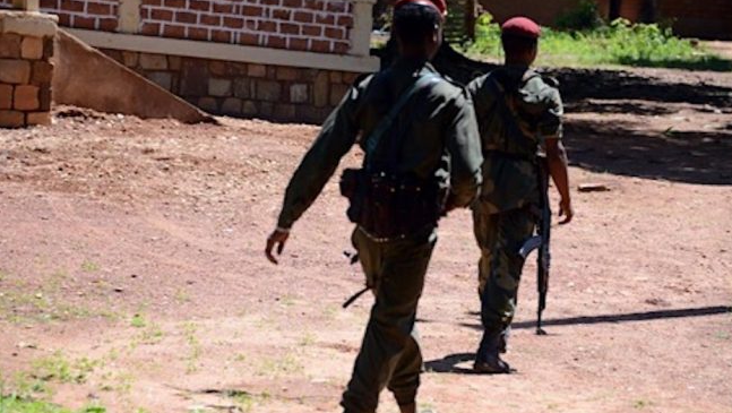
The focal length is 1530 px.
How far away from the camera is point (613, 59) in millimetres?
30012

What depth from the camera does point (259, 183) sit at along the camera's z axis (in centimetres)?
1186

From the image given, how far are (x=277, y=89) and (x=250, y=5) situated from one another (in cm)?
89

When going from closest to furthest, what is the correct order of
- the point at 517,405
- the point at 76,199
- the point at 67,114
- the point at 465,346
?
1. the point at 517,405
2. the point at 465,346
3. the point at 76,199
4. the point at 67,114

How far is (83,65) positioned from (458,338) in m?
6.23

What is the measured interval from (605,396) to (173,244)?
3.67 metres

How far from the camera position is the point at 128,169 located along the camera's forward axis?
11611 mm

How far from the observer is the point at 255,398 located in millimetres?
6341

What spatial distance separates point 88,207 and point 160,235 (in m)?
0.74

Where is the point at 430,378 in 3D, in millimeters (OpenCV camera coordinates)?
(301, 803, 7122)

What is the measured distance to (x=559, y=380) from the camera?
7.32 meters

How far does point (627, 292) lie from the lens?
9.91 meters

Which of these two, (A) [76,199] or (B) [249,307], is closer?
(B) [249,307]

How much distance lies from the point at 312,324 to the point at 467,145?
3.06 metres

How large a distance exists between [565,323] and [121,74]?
5.94 meters

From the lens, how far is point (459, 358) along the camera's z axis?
763 cm

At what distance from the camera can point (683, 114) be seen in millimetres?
20076

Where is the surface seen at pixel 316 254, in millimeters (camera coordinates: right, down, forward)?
(-332, 317, 10189)

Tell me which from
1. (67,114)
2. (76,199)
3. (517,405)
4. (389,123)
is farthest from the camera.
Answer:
(67,114)

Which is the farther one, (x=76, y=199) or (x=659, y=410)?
(x=76, y=199)

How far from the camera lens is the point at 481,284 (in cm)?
752

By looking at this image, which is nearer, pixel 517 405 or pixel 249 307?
pixel 517 405

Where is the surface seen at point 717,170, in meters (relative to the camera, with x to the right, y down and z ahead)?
(3.50, -0.36, 15.18)
